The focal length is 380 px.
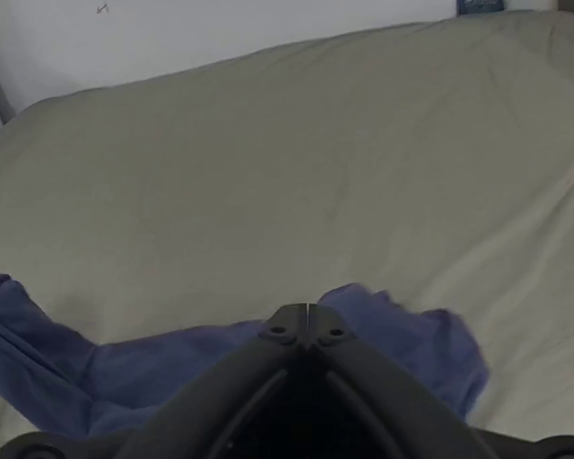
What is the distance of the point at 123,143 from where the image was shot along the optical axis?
31.34 inches

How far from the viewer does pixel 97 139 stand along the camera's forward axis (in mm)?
850

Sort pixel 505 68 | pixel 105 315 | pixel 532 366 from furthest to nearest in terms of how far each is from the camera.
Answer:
pixel 505 68 → pixel 105 315 → pixel 532 366

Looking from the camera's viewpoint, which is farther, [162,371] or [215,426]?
[162,371]

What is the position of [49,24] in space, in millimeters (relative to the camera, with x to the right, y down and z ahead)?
(-904, -699, 1109)

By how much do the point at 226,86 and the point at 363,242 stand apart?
2.111ft

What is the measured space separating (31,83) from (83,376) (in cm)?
143.4

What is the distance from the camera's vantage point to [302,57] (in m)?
0.965

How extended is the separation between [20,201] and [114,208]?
29.4 centimetres

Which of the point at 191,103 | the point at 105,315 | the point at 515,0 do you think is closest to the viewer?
the point at 105,315

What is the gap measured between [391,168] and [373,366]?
1.609 feet

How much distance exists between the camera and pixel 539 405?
0.889 feet

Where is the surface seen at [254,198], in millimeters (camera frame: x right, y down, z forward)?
(-47, -44, 559)

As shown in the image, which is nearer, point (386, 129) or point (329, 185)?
point (329, 185)

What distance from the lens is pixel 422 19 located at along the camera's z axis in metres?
1.078

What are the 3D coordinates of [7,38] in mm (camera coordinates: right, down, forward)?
(-1143, -677, 1141)

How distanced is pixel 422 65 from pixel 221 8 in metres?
0.700

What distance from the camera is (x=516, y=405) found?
0.279m

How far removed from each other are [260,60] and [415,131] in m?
0.609

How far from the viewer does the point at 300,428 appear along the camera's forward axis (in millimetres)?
92

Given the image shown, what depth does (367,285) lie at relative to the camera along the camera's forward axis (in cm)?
41.3

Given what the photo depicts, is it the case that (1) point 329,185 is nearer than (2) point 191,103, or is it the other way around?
(1) point 329,185

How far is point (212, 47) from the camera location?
116.8 centimetres
